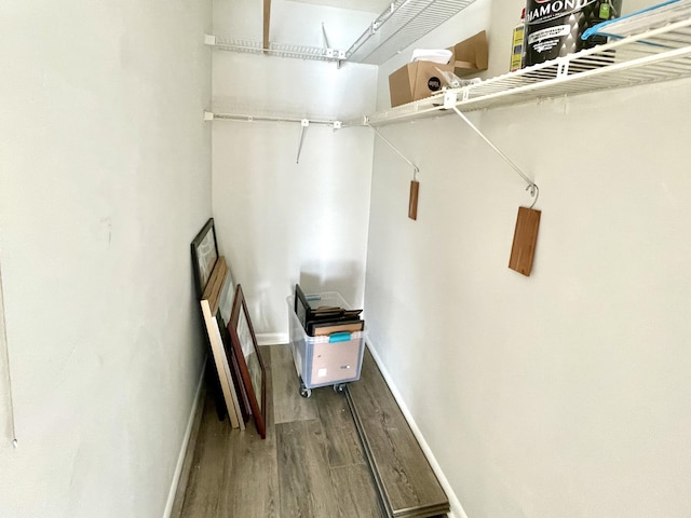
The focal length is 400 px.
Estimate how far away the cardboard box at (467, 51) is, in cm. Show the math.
Endpoints: (485, 30), (458, 75)
True span ≈ 20.2 cm
Span in the image = √((485 - 458)² + (75 - 30)²) = 52 px
Distance = focal length · true span / span in the image = 400 · 20.2 / 52 = 155.4 cm
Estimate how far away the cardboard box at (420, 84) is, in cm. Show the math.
Endpoints: (389, 88), (453, 70)
True span ≈ 26.1 cm
Span in the image = √((453 - 389)² + (88 - 70)²) = 66 px
Distance = focal length · true span / span in the image = 400 · 26.1 / 66 = 158.2 cm
